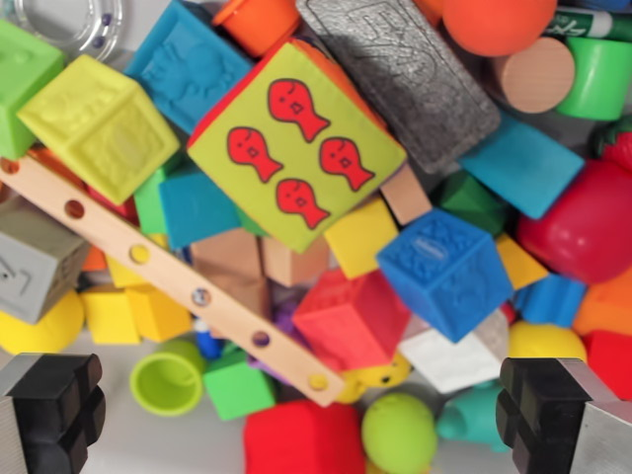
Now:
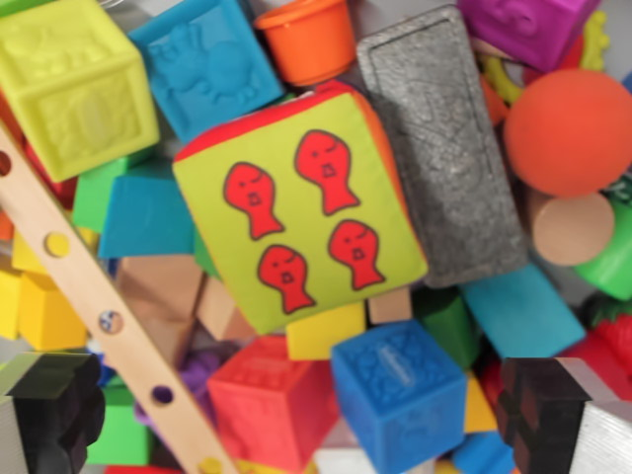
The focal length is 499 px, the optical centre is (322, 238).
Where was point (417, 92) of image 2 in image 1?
[357, 19]
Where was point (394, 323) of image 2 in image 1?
[420, 218]
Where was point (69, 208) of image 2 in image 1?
[138, 224]
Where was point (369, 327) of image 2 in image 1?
[401, 229]
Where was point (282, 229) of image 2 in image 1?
[282, 166]
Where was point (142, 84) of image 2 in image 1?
[148, 105]
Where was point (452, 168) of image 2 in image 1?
[410, 68]
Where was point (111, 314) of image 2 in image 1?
[198, 291]
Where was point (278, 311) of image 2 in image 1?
[305, 230]
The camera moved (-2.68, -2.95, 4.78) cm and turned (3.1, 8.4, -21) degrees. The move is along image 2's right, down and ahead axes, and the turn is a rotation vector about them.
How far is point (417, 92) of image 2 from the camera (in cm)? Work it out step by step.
Same point in image 1: (357, 19)
Lens distortion: small
With the camera's turn undone = (357, 19) rotated by (-3.1, -8.4, 21) degrees = (354, 65)
Disparity in x = 354 - 417 = -63 px
Pixels from centre = 354 - 322 = 32 px
Depth = (focal length · move right - pixels from centre · move ahead) / disparity = (499 · (-2.68) - 32 · 4.78) / (-63) = (-1337.32 - 152.96) / (-63) = -1490.28 / (-63) = 23.7 cm
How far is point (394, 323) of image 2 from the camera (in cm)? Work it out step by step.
Same point in image 1: (420, 218)
Lens distortion: small
With the camera's turn undone = (420, 218) rotated by (-3.1, -8.4, 21) degrees = (343, 267)
Disparity in y = 267 - 323 = -56 px
Pixels from centre = 267 - 238 = 29 px
Depth = (focal length · move down - pixels from centre · move ahead) / disparity = (499 · (-2.95) - 29 · 4.78) / (-56) = (-1472.05 - 138.62) / (-56) = -1610.67 / (-56) = 28.8 cm
